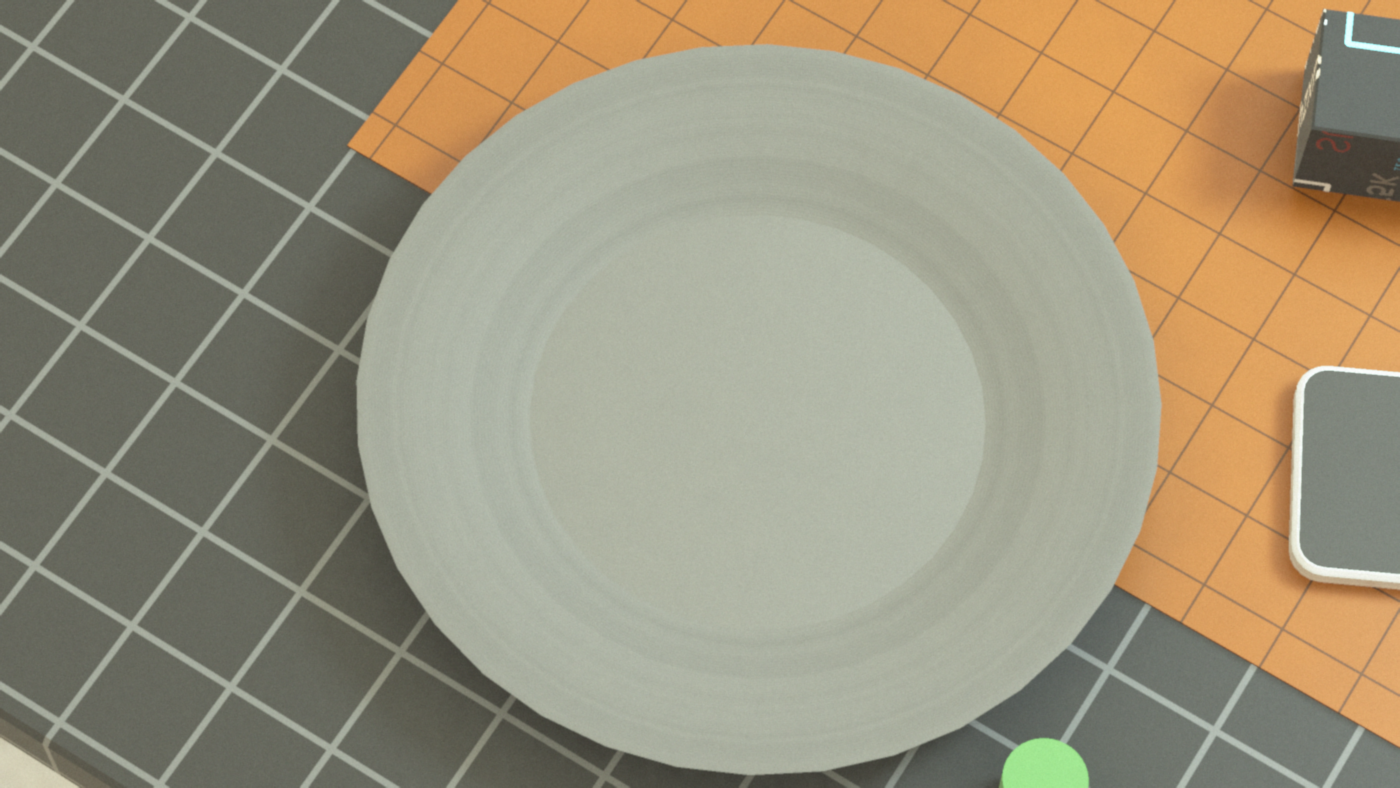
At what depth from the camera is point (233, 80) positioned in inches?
45.53

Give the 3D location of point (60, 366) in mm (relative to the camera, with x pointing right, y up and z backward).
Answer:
(-195, 8, -1114)

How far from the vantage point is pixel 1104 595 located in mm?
1060

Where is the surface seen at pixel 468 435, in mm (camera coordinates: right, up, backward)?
(-69, -12, -1093)

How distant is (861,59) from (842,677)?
20.2cm

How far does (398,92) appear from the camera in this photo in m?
1.154

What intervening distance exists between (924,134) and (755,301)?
0.075m

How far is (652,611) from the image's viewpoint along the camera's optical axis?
3.527 ft

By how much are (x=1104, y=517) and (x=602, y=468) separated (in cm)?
15.1

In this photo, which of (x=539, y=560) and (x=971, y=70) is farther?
(x=971, y=70)

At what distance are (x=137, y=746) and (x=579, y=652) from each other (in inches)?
5.19

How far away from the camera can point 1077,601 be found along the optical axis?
1061mm

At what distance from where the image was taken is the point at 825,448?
1.099 m

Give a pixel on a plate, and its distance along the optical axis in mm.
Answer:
[758,409], 1104 mm

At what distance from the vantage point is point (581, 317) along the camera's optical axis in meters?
1.117

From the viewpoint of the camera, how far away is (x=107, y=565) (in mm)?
1086
